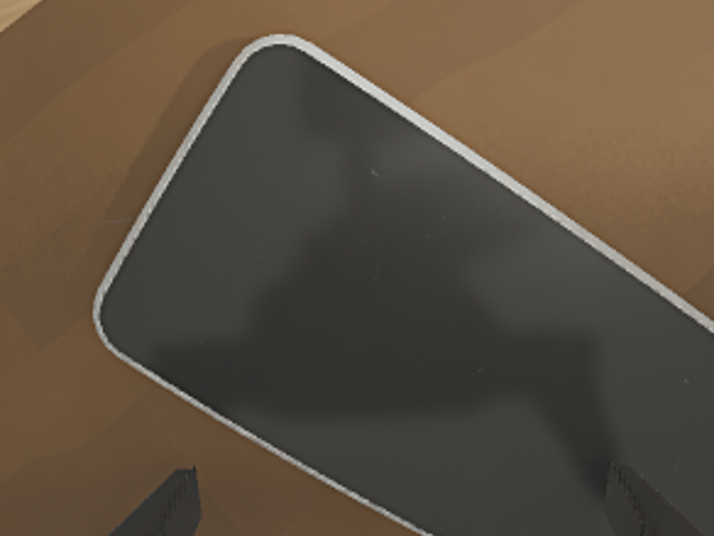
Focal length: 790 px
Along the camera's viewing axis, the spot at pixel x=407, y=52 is 0.157 m out.
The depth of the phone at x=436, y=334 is 0.161 m.
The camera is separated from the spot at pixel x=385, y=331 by 0.161 m.
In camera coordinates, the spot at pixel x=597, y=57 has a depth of 0.157 m.
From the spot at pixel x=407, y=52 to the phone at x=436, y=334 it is 0.058 m.
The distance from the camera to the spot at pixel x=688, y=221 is 0.164 m.
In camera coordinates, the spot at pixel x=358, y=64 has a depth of 0.158 m.
